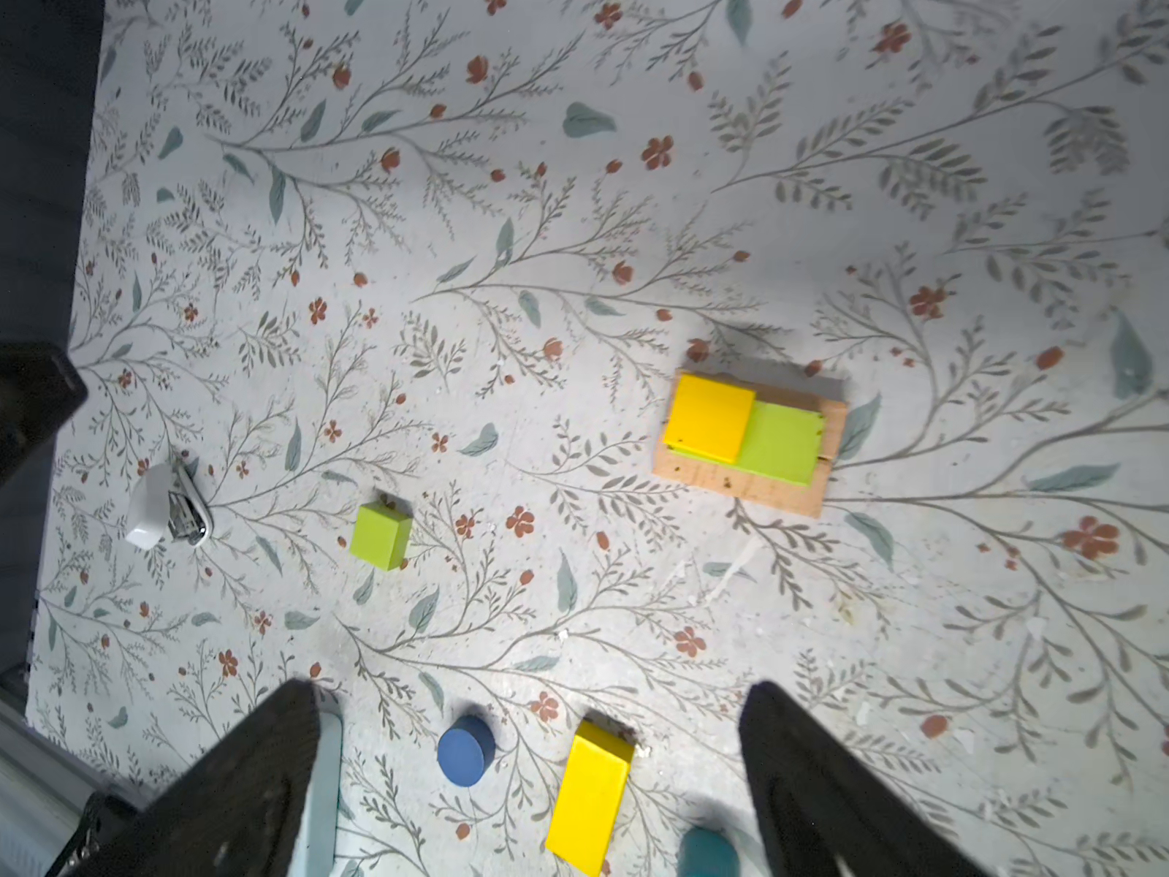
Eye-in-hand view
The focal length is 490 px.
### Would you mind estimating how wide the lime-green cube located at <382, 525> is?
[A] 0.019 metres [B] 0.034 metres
[B] 0.034 metres

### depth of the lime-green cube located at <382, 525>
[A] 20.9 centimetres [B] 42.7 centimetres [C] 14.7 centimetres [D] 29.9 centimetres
[D] 29.9 centimetres

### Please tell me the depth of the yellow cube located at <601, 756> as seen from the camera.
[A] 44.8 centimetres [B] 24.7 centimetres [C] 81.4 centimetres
[B] 24.7 centimetres

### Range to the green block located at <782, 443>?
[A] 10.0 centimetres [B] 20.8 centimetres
[B] 20.8 centimetres

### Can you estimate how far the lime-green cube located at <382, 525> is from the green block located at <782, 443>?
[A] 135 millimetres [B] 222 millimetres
[B] 222 millimetres

